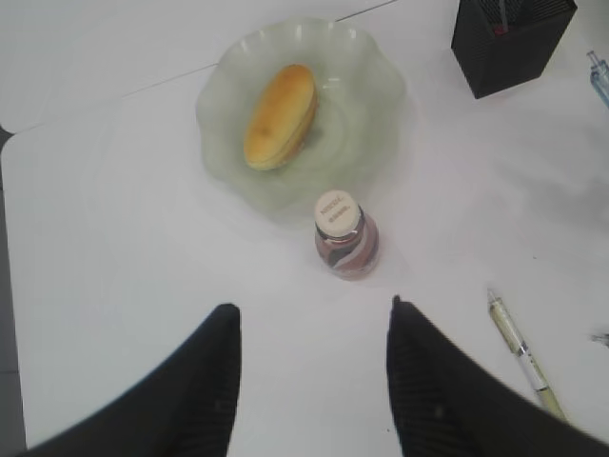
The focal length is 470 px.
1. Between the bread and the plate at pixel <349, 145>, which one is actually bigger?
the plate
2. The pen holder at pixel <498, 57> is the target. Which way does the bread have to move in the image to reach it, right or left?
right
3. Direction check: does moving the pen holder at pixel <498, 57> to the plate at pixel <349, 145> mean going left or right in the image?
left
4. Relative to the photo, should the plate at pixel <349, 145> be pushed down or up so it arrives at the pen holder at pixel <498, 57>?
up
